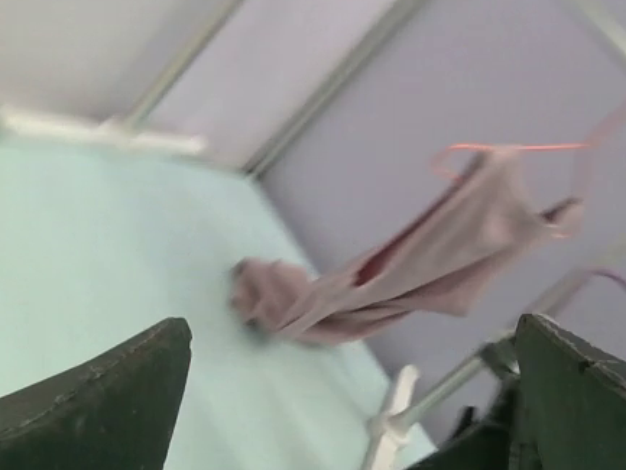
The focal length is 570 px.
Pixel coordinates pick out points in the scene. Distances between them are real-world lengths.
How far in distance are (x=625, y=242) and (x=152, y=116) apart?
688mm

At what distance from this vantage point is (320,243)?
41.72 inches

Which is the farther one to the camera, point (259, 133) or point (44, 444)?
point (259, 133)

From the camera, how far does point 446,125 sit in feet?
3.103

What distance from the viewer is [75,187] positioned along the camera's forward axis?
2.309ft

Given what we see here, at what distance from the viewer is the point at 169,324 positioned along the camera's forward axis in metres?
0.139

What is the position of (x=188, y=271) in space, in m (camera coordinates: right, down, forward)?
(-0.159, 0.047, 0.743)

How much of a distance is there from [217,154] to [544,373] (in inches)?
38.38

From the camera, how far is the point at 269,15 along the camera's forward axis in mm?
862

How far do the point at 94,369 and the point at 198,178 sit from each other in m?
0.861

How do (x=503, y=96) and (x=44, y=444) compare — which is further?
(x=503, y=96)

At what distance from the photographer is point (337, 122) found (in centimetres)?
105.8

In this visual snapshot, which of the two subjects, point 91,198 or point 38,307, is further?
point 91,198

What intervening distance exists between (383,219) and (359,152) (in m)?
0.133

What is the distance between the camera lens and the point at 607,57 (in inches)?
32.12

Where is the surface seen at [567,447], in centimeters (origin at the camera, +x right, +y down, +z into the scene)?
(5.1, 4.3, 10.8)

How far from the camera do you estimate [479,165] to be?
57.7 cm

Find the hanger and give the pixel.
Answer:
(548, 146)
